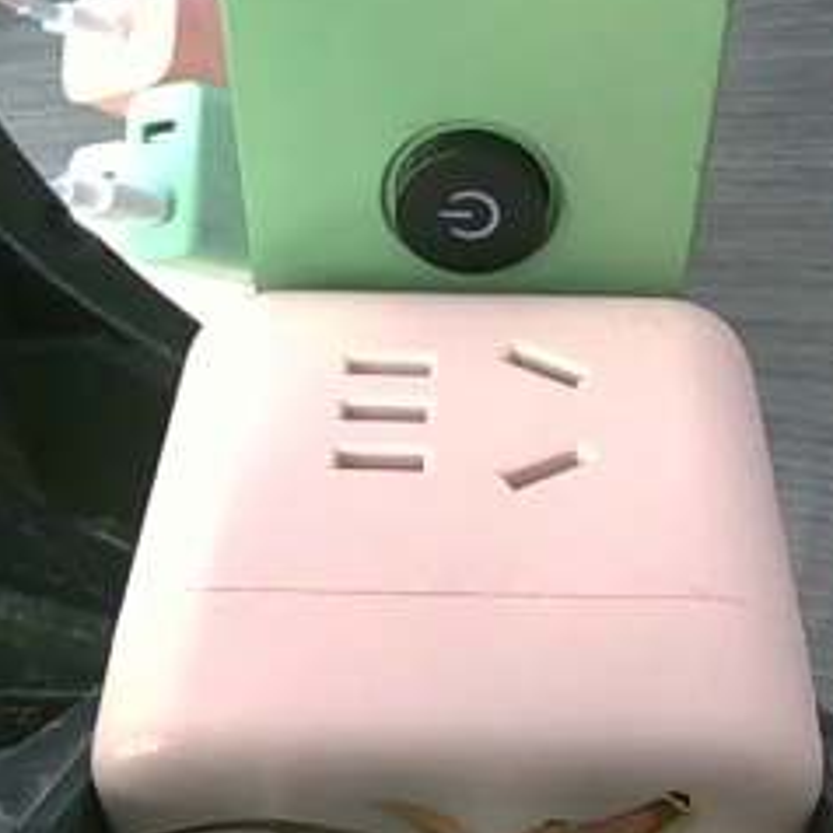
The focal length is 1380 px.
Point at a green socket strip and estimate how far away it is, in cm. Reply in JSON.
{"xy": [442, 8], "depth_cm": 11.9}
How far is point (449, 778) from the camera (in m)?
0.101
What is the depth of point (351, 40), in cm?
12.1
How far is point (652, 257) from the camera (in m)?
0.137
